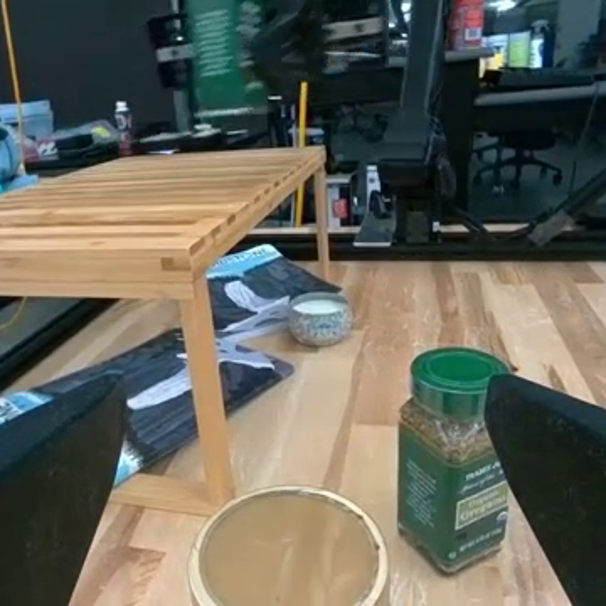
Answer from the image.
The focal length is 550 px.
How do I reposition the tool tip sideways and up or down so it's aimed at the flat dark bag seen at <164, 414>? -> Shift 8.3cm to the left and 16.1cm down.
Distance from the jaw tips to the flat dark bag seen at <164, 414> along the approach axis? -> About 26.2cm.
